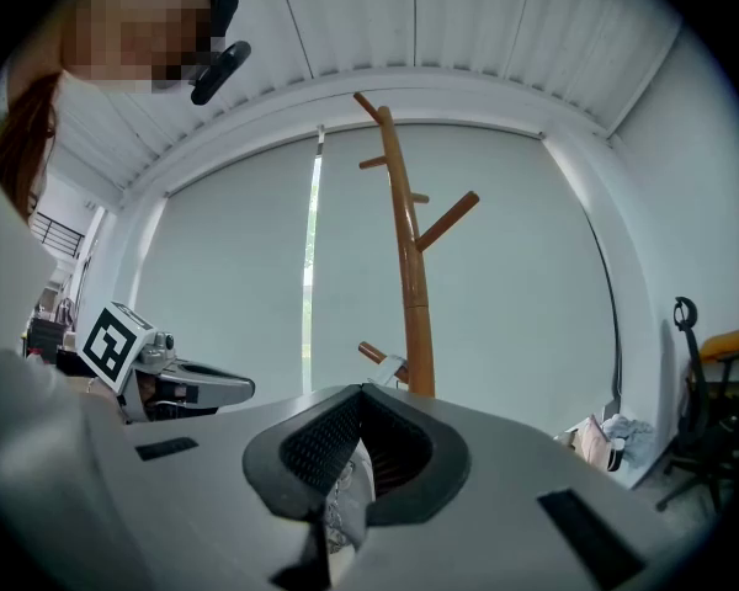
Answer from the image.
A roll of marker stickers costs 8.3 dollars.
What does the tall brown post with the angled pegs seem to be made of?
Wood, with a smooth finish

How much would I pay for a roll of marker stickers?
A roll of marker stickers costs 8.3 dollars.

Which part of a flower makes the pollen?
The anther

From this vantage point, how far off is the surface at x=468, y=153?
Looks like 0.899 m.

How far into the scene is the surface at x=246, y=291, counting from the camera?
Estimated at 0.809 m.

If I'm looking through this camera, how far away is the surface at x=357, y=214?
It's 0.829 m away.

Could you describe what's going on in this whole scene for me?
A grey gripper with black-edged jaws fills the bottom of a wide fisheye view of a bright, white-walled room. Behind it, a wooden coat stand with several pegs rises in front of large pale blinds. A person is partly visible on the left, near a second gripper with a black-and-white marker, and an office chair sits on the right.

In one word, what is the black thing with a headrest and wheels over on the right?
Chair

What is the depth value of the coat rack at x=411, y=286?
Roughly 0.239 m from the viewpoint.

